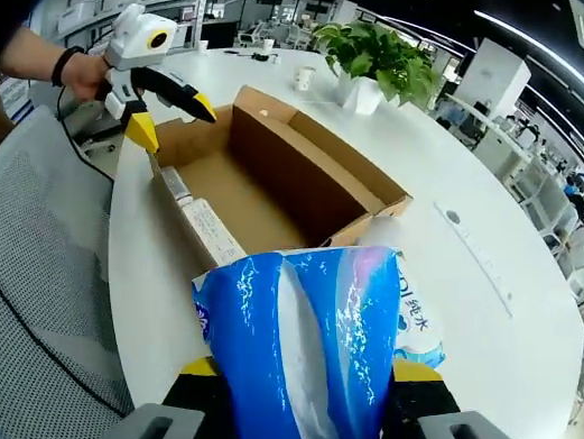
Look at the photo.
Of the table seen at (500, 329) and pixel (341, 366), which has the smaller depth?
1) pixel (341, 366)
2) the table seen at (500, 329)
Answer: 1)
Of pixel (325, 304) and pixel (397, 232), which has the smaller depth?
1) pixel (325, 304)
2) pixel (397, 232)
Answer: 1)
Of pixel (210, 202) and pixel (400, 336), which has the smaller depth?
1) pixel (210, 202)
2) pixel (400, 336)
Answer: 2)
